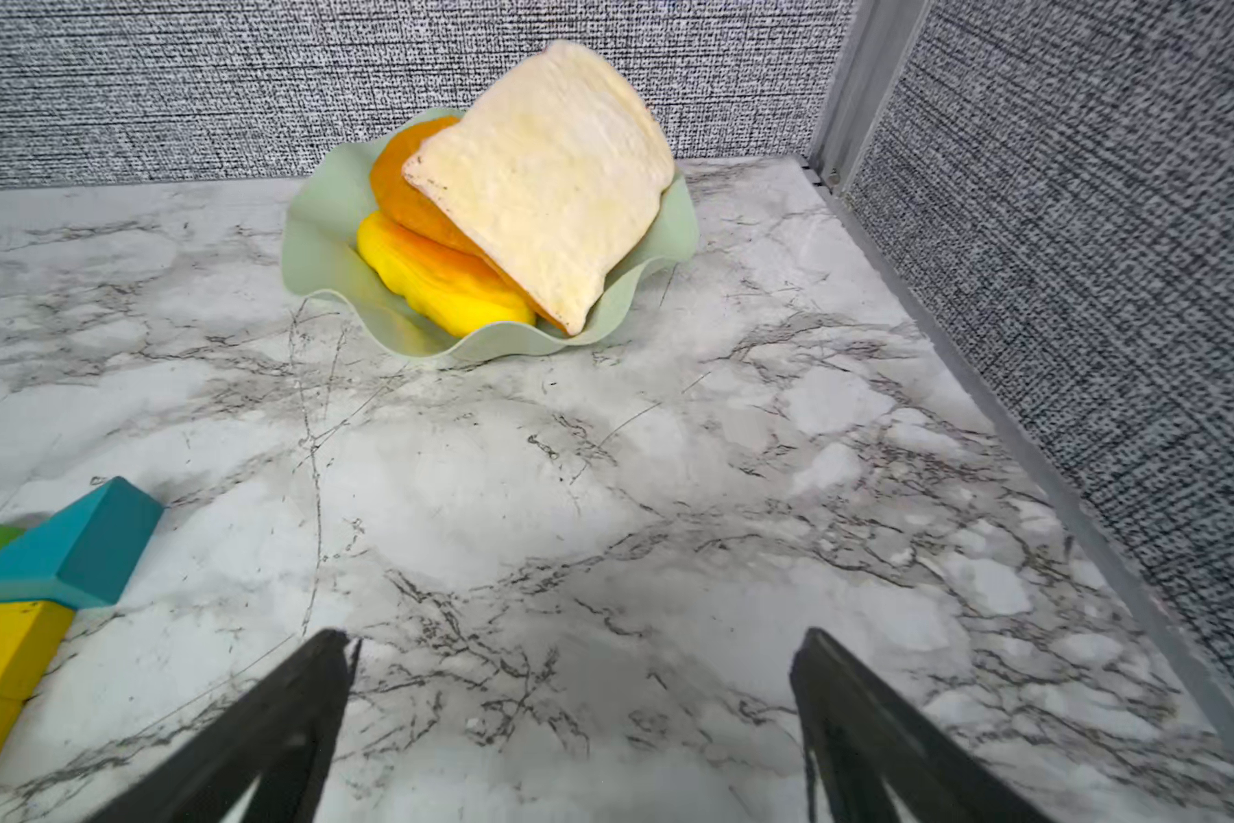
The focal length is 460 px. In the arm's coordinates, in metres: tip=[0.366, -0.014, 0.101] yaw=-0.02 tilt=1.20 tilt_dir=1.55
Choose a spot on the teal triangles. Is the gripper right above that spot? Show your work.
Teal triangles: at (73, 550)
Going straight down, the gripper lands at: (579, 740)
Offset right in the picture ≈ -0.192 m
Offset up in the picture ≈ 0.051 m
Picture right, in the arm's axes = (cos(yaw), sin(yaw)) = (cos(-0.02), sin(-0.02)) = (1.000, -0.020)
Picture up, in the arm's axes = (-sin(yaw), cos(yaw)) = (0.020, 1.000)
Move = offset right × picture right + offset up × picture up = -0.192 × (1.000, -0.020) + 0.051 × (0.020, 1.000) = (-0.191, 0.055) m
Target = tip + move = (0.366, -0.014) + (-0.191, 0.055) = (0.175, 0.041) m
Distance to move = √((-0.191)² + 0.055²) = 0.199 m
Lined up (within 0.02 m)? 0.199 ≥ 0.02, so no
